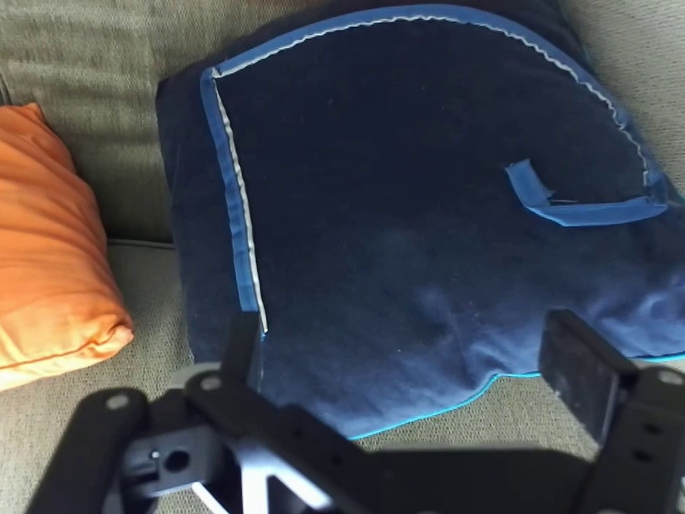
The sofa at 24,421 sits 49.0 centimeters from the camera.
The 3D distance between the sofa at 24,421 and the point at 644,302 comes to 53.8 centimeters.
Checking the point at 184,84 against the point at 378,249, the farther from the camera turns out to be the point at 184,84.
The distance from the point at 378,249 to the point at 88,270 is 28.5 centimeters.
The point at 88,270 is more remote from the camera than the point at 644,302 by 13.1 centimeters.
